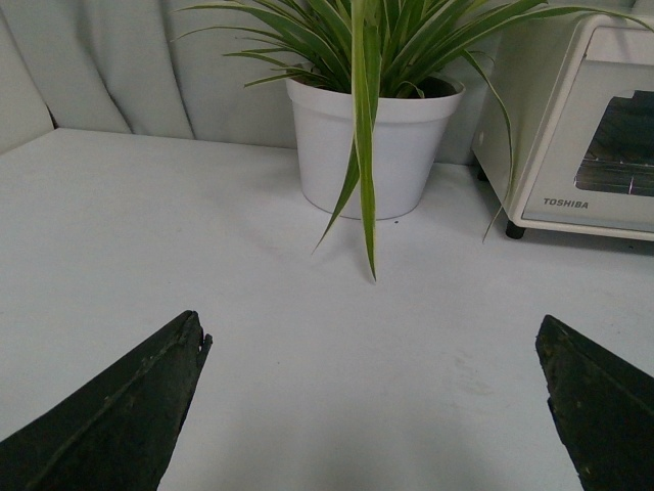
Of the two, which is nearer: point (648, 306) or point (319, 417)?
point (319, 417)

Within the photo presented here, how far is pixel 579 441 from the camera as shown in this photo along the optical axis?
0.08 metres

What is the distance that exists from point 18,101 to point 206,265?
0.42 metres

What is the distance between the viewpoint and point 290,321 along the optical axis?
294 mm

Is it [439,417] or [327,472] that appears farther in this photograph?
[439,417]

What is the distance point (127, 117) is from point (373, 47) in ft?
1.40

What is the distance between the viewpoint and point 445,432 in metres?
0.23

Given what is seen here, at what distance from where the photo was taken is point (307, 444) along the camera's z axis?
0.22m

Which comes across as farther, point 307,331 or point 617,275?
point 617,275

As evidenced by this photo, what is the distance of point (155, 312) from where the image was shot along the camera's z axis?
296mm

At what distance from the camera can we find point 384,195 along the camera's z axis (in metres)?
0.40

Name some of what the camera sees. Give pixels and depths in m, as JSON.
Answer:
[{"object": "oven", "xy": [572, 114], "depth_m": 0.317}]

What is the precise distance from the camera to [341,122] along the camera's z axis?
0.35 meters

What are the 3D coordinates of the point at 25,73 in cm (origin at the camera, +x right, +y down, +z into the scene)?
(-40.4, -23.9, 54.2)

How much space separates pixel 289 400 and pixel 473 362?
0.12 m

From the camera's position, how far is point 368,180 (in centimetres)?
28.5

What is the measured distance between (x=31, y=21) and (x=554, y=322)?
2.153ft

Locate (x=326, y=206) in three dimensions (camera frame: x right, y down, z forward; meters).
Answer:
(0.000, -0.047, 0.425)
